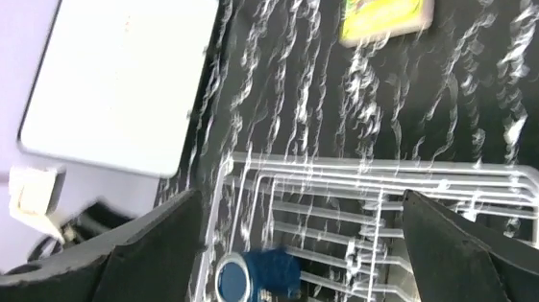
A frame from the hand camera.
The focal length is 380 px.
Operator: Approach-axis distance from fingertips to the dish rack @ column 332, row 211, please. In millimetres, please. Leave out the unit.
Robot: 198
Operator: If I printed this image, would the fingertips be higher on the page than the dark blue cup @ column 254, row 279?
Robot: Yes.
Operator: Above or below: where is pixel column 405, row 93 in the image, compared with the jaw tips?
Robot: Above.
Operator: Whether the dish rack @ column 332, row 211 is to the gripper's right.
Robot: Yes.
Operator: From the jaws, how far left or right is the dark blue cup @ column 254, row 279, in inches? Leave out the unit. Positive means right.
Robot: -2.3
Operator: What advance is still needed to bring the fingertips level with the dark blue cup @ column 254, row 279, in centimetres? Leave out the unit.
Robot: 9.5
